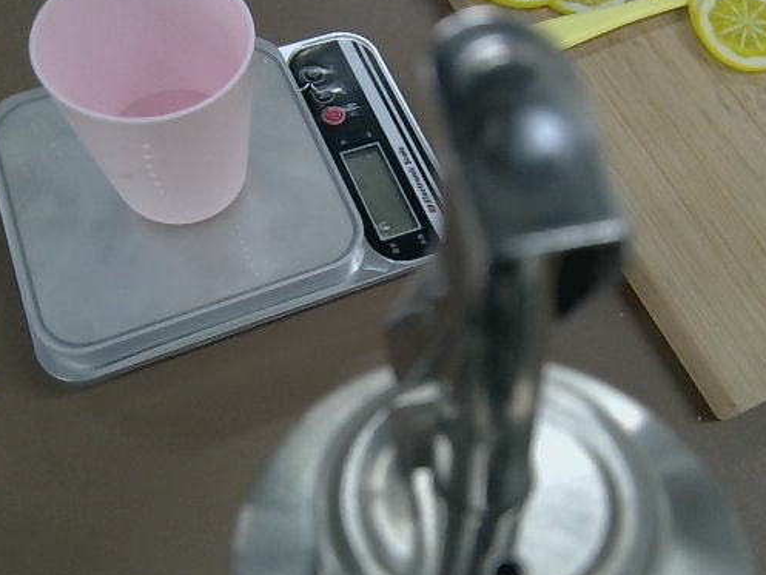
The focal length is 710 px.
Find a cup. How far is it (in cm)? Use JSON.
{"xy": [141, 47], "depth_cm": 28.9}
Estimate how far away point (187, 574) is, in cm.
29.0
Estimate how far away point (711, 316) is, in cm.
33.7
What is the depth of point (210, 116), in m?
0.24
